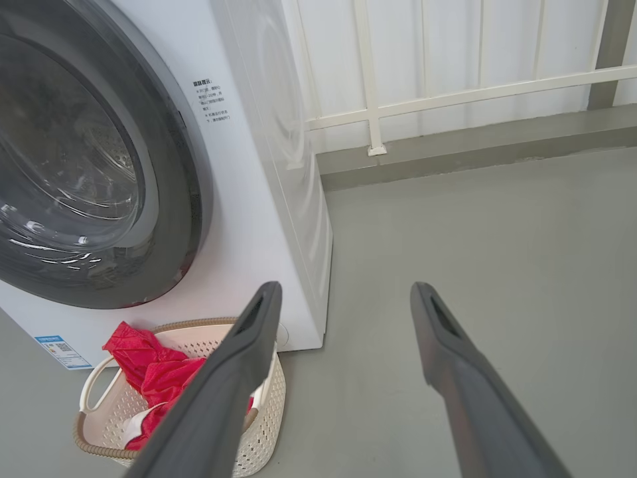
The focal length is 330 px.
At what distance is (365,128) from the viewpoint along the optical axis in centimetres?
140.4

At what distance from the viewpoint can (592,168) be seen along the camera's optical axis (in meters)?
1.072

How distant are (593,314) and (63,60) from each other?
91.0 cm

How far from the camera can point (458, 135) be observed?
1.377 meters

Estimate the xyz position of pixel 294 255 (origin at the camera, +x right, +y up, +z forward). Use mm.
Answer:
(-40, -28, 541)

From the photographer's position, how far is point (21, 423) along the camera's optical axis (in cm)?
68.7

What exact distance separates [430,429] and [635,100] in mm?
1606

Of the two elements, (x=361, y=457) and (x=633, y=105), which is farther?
(x=633, y=105)

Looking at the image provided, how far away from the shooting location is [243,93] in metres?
0.420

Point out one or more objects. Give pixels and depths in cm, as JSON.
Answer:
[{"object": "white railing", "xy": [507, 87], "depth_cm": 120.6}]

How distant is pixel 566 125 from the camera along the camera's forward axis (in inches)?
48.55

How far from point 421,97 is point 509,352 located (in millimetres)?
1070

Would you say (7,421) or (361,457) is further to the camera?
(7,421)

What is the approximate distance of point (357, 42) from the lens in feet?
4.083

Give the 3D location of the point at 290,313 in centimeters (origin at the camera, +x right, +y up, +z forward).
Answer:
(-5.3, -13.7, 59.3)

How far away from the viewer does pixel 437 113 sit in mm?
1405

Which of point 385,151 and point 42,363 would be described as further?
point 385,151

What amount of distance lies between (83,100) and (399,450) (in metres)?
0.648
